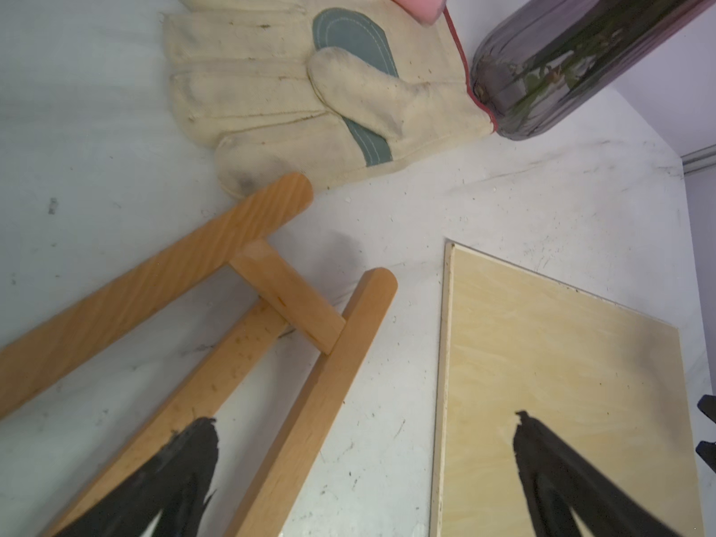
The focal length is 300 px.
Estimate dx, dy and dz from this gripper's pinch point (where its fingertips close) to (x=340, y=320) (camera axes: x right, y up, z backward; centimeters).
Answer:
(-1.4, 2.4, -6.5)

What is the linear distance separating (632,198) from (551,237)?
23.7cm

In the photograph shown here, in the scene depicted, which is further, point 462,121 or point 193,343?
point 462,121

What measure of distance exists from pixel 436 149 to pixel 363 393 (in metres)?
0.184

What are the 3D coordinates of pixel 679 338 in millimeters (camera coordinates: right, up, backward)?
(485, -99, -429)

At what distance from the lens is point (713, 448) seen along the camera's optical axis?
12.35 inches

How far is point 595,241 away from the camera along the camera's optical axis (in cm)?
35.7

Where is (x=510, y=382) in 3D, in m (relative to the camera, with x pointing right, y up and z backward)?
(0.128, -0.089, -0.247)

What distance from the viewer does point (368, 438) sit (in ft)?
0.616

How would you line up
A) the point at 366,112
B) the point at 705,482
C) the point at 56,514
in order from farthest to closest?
the point at 705,482, the point at 366,112, the point at 56,514

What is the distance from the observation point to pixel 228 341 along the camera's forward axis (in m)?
0.150

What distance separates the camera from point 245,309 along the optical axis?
171 millimetres

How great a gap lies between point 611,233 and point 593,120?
0.156 meters

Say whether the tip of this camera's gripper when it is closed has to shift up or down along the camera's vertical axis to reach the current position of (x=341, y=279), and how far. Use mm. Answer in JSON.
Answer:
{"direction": "up", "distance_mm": 42}

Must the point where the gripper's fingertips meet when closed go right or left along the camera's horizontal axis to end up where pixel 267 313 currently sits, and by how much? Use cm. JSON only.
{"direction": "left", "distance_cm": 5.2}

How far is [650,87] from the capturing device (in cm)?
47.4

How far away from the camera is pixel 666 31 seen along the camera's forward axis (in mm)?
199

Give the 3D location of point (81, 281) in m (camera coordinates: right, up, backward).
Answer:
(-0.123, -0.005, -0.140)

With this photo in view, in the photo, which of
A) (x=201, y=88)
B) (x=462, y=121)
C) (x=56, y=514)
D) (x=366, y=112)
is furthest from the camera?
(x=462, y=121)

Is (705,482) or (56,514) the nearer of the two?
(56,514)

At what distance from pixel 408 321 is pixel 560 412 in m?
0.183

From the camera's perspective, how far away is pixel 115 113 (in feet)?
0.510

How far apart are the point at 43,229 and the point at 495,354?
0.283 m

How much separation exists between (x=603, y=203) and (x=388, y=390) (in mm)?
389

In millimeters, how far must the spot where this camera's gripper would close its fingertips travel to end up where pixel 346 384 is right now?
63

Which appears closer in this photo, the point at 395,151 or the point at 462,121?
the point at 395,151

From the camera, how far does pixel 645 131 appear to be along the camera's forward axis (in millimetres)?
496
